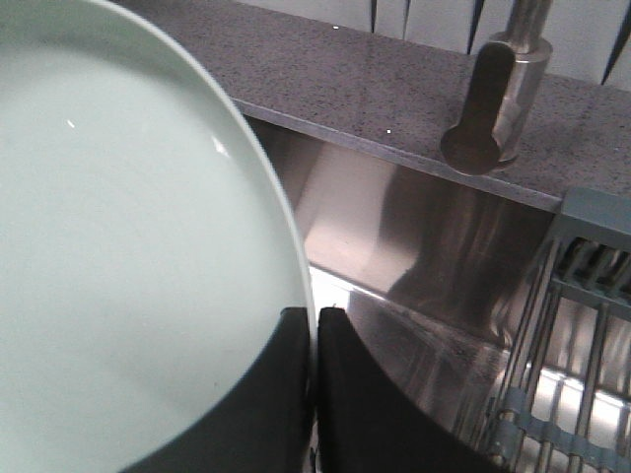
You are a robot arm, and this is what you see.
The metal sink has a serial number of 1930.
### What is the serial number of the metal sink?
1930

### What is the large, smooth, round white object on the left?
A white plate

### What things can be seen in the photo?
A white plate, black gripper fingers, a metal sink, a grey rack, a metal tap and a speckled counter.

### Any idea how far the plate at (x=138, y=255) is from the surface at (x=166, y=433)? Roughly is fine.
approximately 56 millimeters

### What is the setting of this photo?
It is a kitchen sink set into a dark speckled counter.

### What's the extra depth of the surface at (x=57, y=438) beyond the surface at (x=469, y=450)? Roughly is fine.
approximately 93 millimeters

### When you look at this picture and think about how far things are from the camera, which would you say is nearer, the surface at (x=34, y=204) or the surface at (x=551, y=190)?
the surface at (x=34, y=204)

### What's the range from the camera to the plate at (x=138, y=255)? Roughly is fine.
approximately 159 millimeters

